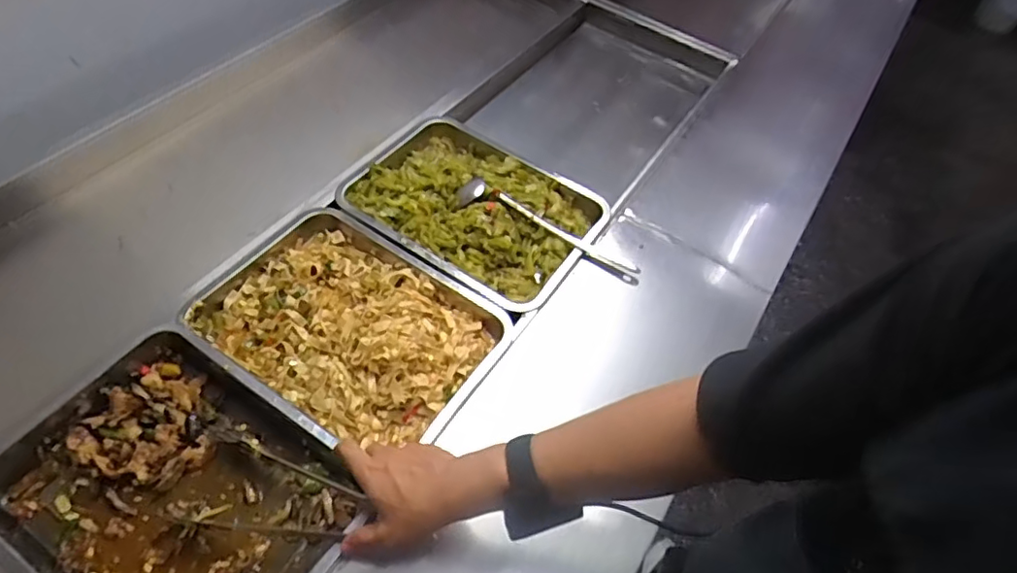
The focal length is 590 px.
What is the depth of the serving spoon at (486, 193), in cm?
87.0
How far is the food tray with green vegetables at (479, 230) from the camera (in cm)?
89.8
